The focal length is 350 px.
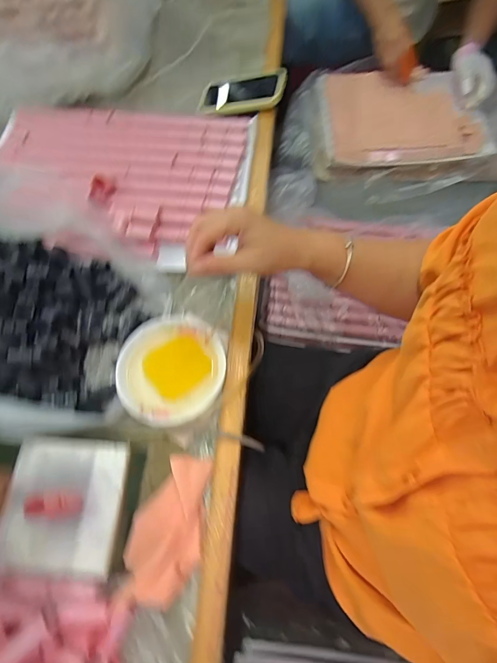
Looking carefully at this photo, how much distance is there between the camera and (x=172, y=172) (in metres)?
0.573

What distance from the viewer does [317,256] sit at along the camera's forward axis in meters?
0.366

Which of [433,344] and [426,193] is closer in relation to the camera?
[433,344]

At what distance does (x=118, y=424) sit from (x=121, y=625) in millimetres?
199

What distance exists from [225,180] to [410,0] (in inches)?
34.49

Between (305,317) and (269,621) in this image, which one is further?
(305,317)

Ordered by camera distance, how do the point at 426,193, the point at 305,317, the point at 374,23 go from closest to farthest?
the point at 305,317
the point at 426,193
the point at 374,23

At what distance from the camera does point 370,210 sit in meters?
0.930

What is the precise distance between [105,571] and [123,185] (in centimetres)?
52.1

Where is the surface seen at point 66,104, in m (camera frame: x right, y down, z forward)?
(-0.347, -0.432, 0.699)

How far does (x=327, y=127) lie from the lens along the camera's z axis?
92.2 cm

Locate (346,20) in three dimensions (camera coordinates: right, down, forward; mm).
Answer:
(264, -832, 968)

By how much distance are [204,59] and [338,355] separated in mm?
671

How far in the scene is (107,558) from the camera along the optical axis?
0.332 m

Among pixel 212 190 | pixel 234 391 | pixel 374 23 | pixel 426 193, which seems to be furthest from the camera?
pixel 374 23

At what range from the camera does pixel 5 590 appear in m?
0.323

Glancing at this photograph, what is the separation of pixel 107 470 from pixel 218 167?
1.560 feet

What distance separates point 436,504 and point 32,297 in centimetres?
48.8

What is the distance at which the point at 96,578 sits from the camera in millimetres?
327

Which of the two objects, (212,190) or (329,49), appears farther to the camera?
(329,49)

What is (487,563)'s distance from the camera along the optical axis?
173mm

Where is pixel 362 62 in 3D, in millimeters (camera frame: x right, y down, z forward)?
(310, -721, 964)

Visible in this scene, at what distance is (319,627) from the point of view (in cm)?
51.9
